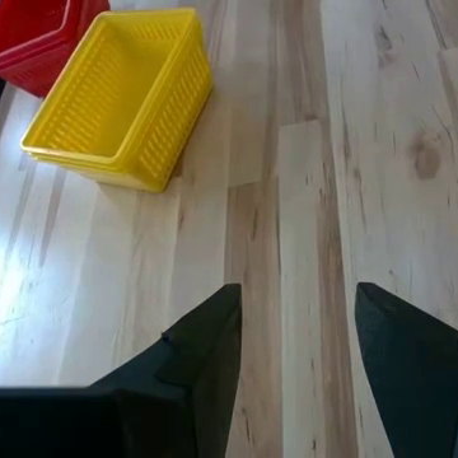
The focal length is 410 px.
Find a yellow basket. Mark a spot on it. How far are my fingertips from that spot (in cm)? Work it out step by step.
Where the fingertips would meet: pixel (304, 305), depth ≈ 11.0 cm
Yellow basket: pixel (117, 115), depth ≈ 41.2 cm
Forward = object depth − fingertip depth = 41.2 − 11.0 = 30.2 cm
Right of the fingertips ≈ -16.0 cm
Down from the fingertips ≈ -13.7 cm
Distance = √(forward² + right² + down²) = √(30.2² + (-16.0)² + (-13.7)²) = 36.8 cm
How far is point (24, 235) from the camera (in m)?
0.401
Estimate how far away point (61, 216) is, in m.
0.396
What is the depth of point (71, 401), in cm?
3.4
